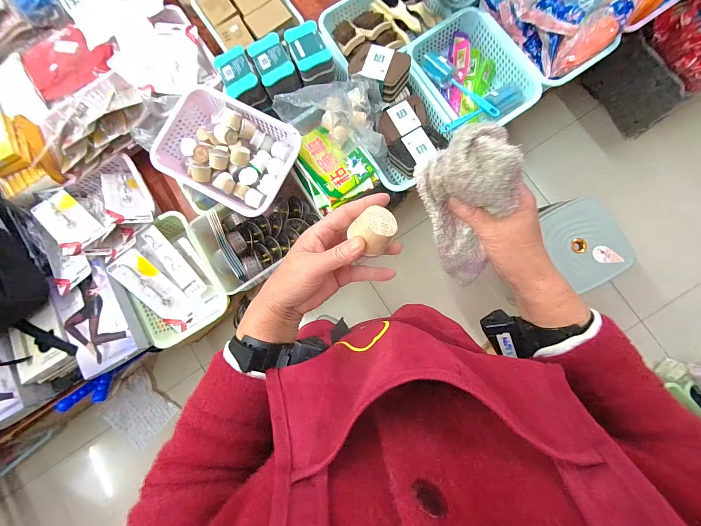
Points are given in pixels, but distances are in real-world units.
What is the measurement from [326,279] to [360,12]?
0.90m

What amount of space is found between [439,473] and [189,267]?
79.3cm

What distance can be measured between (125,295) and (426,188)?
0.78 meters

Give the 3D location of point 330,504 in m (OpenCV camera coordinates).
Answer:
(-0.010, 0.126, 0.157)

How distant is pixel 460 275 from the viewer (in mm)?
368

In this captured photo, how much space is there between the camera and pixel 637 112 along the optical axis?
1.19 meters

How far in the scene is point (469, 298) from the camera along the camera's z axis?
4.013 ft

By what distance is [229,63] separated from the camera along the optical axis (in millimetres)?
705

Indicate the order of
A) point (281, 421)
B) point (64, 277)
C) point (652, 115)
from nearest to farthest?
point (281, 421) → point (64, 277) → point (652, 115)

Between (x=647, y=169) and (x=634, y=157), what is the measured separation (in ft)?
0.24

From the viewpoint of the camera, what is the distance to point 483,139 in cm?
25.4

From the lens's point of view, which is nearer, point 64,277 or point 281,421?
point 281,421

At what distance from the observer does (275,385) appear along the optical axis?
0.23 meters

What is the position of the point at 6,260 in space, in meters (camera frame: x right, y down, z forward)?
(-0.794, -0.007, 0.697)

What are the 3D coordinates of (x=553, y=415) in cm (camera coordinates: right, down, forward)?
(12.6, 9.4, 18.6)

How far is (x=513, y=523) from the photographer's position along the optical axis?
0.14 metres

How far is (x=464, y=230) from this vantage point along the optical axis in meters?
0.32

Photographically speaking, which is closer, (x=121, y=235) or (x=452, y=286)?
(x=121, y=235)

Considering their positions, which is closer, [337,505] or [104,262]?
[337,505]

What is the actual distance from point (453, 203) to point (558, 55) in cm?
74.1

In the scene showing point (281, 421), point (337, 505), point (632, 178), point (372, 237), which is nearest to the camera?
point (337, 505)

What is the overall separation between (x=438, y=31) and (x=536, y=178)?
90.0 cm

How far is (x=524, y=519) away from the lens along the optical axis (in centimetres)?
14.5
